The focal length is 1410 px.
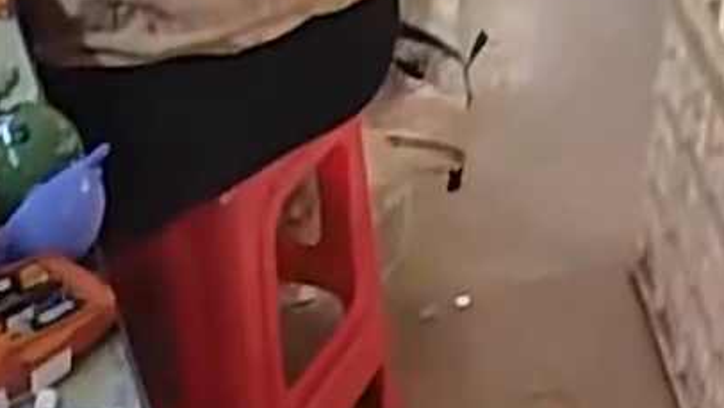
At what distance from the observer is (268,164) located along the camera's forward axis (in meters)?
1.215

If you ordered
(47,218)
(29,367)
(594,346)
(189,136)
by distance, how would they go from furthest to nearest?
(594,346) → (189,136) → (47,218) → (29,367)

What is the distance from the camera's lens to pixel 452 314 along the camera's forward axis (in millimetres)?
1801

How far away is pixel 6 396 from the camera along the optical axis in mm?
551

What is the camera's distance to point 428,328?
1.781 metres

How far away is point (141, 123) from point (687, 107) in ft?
2.462

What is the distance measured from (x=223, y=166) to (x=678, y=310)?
0.696 metres

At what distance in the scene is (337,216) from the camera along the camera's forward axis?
63.07 inches

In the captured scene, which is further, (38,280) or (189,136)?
(189,136)

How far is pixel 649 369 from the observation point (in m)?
1.735

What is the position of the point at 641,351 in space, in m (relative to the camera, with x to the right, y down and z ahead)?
(0.339, 0.180, 1.749)

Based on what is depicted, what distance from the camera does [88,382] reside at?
0.573m

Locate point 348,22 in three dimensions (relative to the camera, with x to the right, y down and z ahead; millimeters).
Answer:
(-11, -152, 1172)

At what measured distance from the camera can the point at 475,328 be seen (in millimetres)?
1802

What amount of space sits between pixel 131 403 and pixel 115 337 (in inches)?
1.53

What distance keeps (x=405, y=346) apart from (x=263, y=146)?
0.626 metres

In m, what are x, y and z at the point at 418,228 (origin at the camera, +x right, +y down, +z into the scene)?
(0.071, 0.032, 1.802)

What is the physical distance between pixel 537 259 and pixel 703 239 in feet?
1.134

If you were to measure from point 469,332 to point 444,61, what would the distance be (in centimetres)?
34.9

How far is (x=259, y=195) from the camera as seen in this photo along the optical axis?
122.2 cm

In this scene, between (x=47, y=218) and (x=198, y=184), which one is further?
(x=198, y=184)

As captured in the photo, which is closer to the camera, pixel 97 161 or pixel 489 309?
pixel 97 161

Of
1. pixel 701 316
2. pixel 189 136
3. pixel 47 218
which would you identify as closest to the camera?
pixel 47 218
